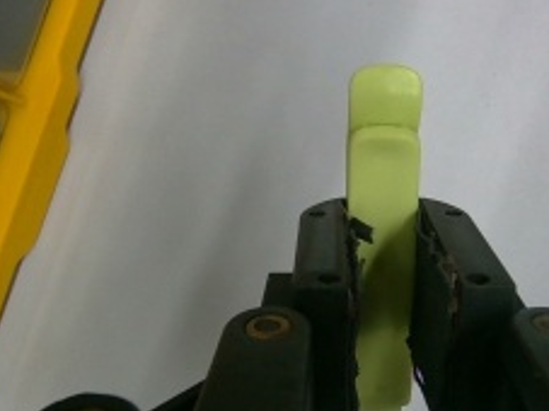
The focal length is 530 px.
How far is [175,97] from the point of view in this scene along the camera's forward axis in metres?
0.244

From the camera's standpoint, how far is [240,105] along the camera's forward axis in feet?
0.783

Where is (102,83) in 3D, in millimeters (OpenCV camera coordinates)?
(-77, -55, 251)

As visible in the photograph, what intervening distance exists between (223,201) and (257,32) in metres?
0.077

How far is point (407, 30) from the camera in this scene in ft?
0.746

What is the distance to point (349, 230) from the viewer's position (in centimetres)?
8.8

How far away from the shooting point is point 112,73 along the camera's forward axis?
9.84 inches

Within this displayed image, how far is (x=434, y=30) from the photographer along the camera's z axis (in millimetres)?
225

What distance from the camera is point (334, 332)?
0.245 feet

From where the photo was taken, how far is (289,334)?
0.227 feet

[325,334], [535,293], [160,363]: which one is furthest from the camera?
[160,363]

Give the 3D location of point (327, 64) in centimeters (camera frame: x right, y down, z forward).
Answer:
(2.4, -6.2, 23.3)

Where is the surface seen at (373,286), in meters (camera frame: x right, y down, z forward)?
(0.017, 0.014, 0.089)

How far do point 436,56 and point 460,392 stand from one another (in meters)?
0.182

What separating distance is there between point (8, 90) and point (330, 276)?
192mm

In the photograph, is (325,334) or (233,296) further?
(233,296)

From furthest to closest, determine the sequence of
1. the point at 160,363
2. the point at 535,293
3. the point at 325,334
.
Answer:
the point at 160,363
the point at 535,293
the point at 325,334

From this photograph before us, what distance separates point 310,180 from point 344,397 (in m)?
0.160

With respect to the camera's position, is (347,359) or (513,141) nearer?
(347,359)

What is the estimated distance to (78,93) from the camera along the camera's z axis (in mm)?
252

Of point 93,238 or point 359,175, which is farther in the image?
point 93,238

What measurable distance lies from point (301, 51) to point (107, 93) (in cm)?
9.0

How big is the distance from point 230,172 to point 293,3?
0.080 m
